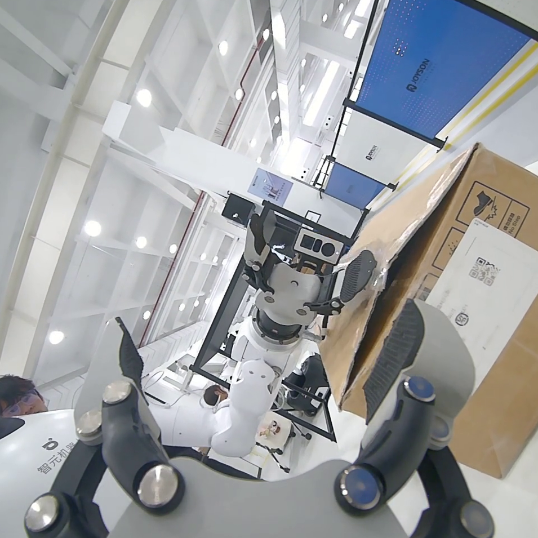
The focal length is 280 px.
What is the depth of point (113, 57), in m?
3.132
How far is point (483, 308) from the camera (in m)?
0.210
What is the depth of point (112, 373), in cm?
9.1
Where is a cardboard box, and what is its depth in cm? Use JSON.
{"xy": [527, 270], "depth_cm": 20.2}
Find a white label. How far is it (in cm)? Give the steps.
Pixel: (492, 278)
Opposite edges: (439, 280), (517, 327)
Span in the image = sqrt((517 - 439)**2 + (327 - 280)**2) = 91 px
Actual span ~ 7.3 cm
Depth = focal length * actual span / span in the image = 280 * 7.3 / 91 = 22.5 cm
